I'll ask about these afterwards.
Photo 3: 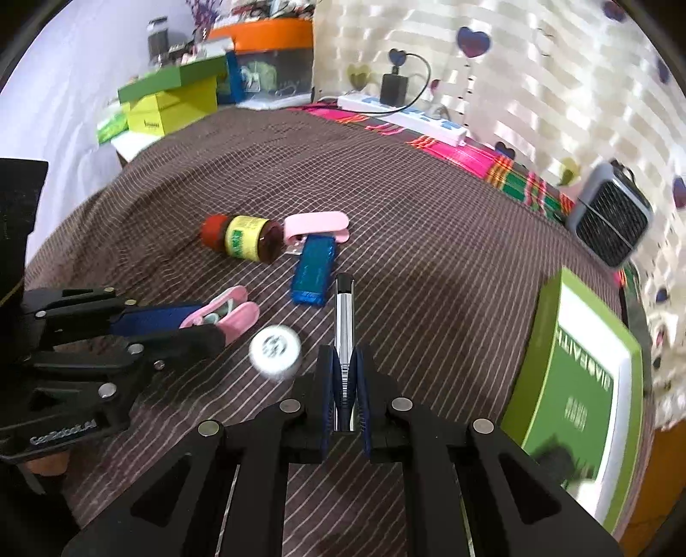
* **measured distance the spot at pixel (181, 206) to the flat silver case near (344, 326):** 195 mm
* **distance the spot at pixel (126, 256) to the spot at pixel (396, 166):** 282 mm
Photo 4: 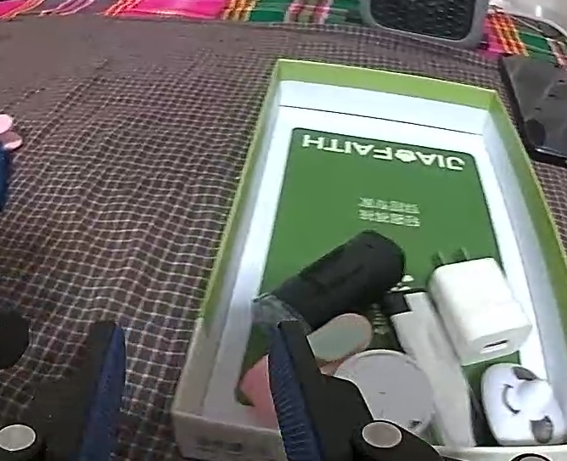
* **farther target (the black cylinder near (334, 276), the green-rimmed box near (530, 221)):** The green-rimmed box
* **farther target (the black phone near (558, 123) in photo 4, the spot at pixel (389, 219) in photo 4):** The black phone near (558, 123) in photo 4
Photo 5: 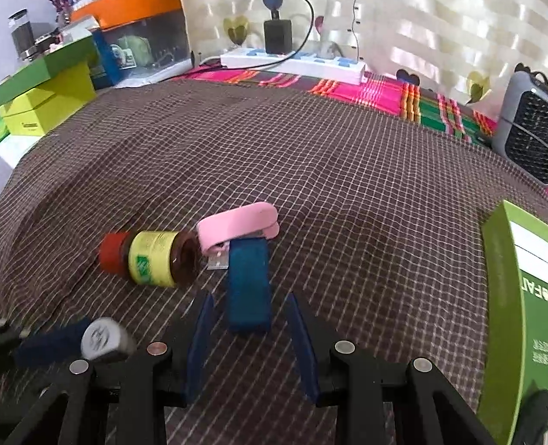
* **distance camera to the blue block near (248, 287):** 120 mm
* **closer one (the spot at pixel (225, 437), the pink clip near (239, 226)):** The spot at pixel (225, 437)
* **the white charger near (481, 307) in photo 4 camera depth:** 182 mm
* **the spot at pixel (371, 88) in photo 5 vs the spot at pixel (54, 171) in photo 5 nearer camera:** The spot at pixel (54, 171) in photo 5
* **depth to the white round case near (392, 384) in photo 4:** 146 mm
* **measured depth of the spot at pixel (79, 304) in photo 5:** 121 mm
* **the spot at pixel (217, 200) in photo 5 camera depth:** 172 mm
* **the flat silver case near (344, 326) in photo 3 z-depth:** 121 mm
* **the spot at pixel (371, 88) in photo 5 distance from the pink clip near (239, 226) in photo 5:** 311 mm
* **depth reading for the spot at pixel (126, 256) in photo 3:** 166 mm
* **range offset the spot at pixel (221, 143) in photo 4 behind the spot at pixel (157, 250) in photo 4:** 64 mm
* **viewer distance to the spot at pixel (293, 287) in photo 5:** 132 mm
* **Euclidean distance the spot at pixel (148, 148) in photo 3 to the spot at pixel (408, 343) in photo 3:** 452 mm
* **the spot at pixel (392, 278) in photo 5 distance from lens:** 134 mm
